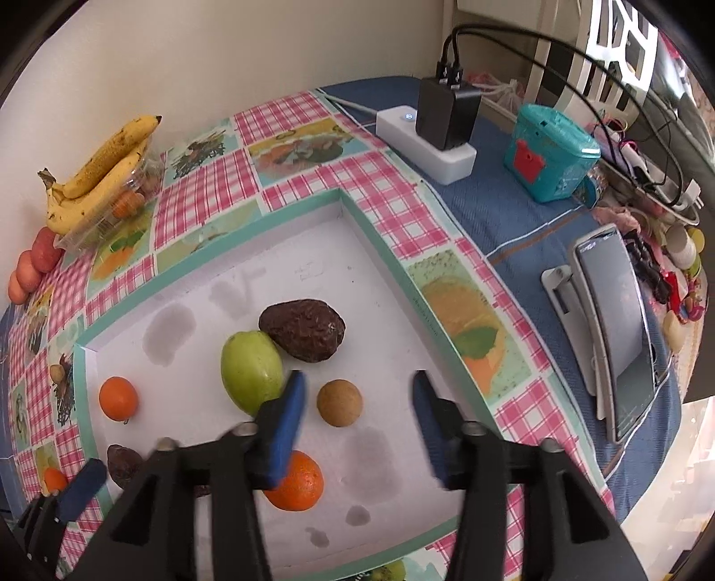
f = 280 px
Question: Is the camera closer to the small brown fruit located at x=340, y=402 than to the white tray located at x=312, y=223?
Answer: yes

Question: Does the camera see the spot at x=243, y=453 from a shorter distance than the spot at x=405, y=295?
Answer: yes

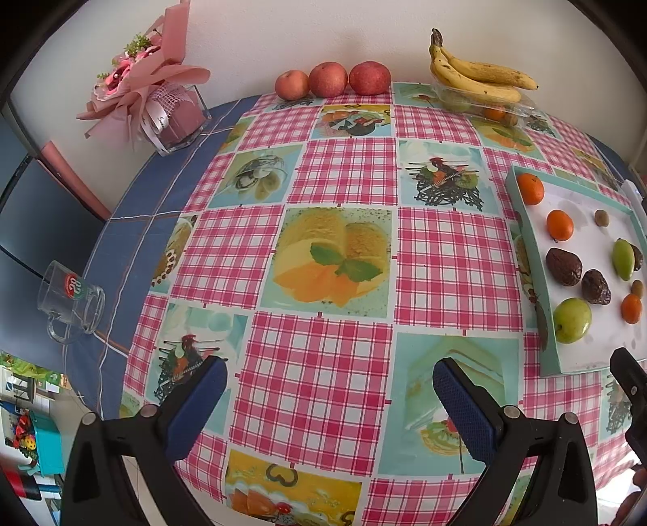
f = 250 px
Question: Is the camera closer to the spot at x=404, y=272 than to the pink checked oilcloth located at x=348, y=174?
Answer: yes

